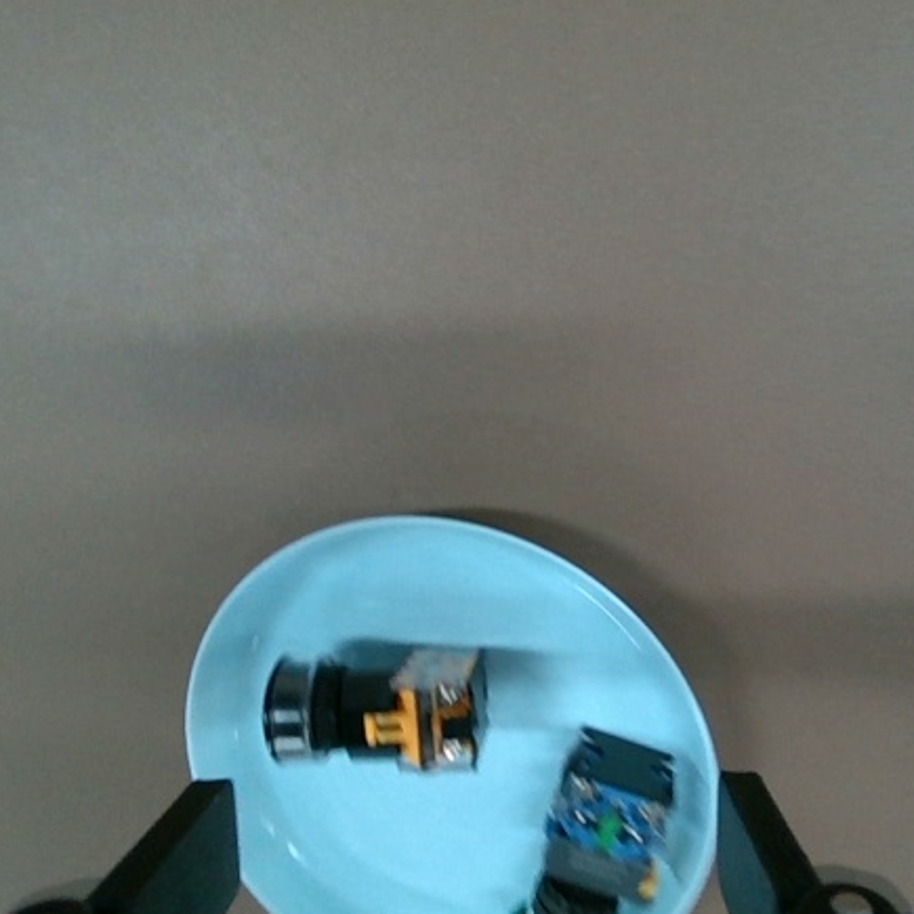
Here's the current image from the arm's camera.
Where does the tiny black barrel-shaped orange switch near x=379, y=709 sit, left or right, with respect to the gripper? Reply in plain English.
Looks like left.

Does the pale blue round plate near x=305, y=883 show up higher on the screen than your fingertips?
No.

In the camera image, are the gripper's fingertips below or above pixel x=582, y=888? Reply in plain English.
The gripper's fingertips appear above pixel x=582, y=888 in the camera image.

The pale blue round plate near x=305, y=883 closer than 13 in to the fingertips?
yes

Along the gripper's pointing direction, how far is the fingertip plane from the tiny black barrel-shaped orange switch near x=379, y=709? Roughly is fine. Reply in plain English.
Roughly 3 in.

